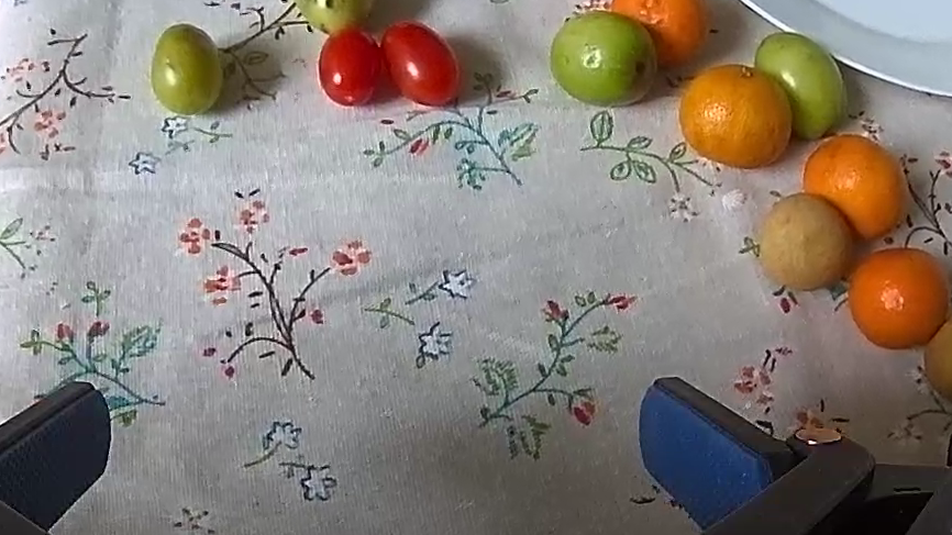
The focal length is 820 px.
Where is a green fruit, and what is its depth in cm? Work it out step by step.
Position in the image: (604, 54)
Opposite edges: (604, 11), (604, 104)
Span in the image = 104 − 11 = 93 px
Real span ≈ 2.8 cm
Distance from the camera = focal length × real span / span in the image = 820 × 2.8 / 93 = 24.7 cm
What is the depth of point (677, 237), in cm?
22.3
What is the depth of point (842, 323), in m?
0.203
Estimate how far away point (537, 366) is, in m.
0.205
